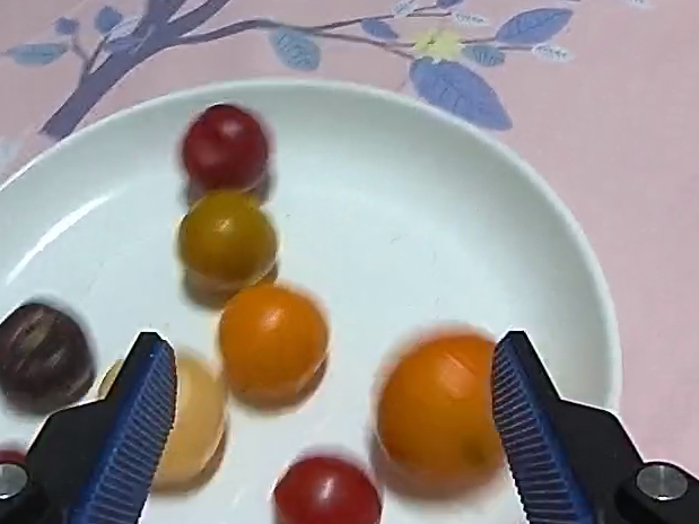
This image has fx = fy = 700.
is a 2 centimeters opening between the fingers too small for the orange at (272, 331)? yep
Across the image, toward the dark fruit at (40, 357), which way does the orange at (272, 331) need to go? Left or right? left
